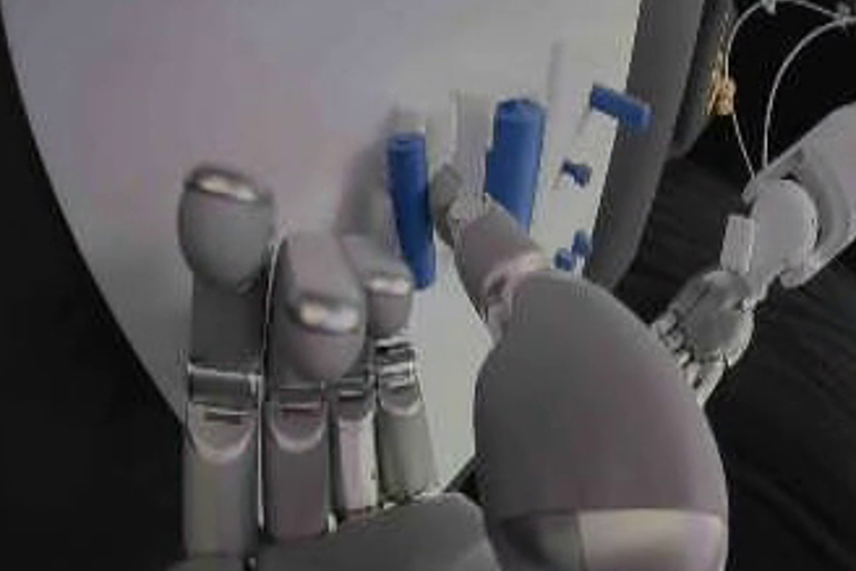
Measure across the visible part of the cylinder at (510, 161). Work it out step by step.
Real size ≈ 2.5 cm
Opposite edges: (485, 158), (540, 165)
Apparent size = sqrt((540 - 485)^2 + (165 - 158)^2) = 55 px
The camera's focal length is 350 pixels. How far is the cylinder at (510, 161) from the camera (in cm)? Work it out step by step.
Depth = focal length * real size / apparent size = 350 * 2.5 / 55 = 15.9 cm
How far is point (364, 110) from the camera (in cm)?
11.8
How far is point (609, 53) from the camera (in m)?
0.231
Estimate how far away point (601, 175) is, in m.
0.325
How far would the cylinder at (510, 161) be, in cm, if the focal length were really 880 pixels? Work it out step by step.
Depth = focal length * real size / apparent size = 880 * 2.5 / 55 = 40.0 cm
